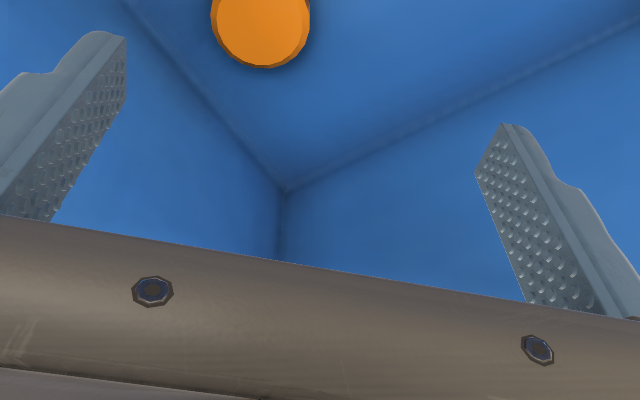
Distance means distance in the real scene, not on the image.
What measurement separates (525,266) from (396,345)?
0.077 metres

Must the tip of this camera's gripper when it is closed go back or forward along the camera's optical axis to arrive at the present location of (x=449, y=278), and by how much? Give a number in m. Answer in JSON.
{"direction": "forward", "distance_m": 0.093}

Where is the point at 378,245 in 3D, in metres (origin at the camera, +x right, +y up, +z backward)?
(0.034, -0.026, -0.286)

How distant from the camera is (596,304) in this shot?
0.099m

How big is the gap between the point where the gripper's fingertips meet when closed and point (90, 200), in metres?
0.111

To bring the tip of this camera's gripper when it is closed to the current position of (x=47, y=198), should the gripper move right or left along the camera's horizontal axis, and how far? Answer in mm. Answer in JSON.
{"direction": "left", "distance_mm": 54}

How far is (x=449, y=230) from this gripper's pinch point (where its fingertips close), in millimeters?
141

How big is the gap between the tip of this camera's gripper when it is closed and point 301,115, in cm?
19.3

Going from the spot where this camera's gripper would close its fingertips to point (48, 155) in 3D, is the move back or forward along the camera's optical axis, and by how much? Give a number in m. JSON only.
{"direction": "back", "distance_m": 0.052}

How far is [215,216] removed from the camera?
283 millimetres

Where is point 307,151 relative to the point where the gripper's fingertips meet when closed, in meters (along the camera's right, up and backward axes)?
(-0.008, 0.008, -0.209)

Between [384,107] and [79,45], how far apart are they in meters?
0.237

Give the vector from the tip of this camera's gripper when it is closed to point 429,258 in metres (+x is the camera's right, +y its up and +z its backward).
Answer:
(0.058, -0.057, -0.108)

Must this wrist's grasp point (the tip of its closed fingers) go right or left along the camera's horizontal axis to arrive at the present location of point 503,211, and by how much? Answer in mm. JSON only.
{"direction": "right", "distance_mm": 53}

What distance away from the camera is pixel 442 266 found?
0.822 feet

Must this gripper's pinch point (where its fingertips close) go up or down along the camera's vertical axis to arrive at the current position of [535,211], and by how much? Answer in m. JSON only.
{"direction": "down", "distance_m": 0.030}

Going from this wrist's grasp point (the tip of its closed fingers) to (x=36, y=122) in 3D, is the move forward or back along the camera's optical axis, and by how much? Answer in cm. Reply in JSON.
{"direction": "back", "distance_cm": 5.2}

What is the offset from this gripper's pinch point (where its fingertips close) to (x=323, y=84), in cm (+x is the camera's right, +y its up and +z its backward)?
(0.3, 4.8, -17.5)

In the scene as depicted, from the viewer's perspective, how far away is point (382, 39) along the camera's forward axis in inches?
12.06

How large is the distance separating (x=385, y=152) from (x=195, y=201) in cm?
14.0
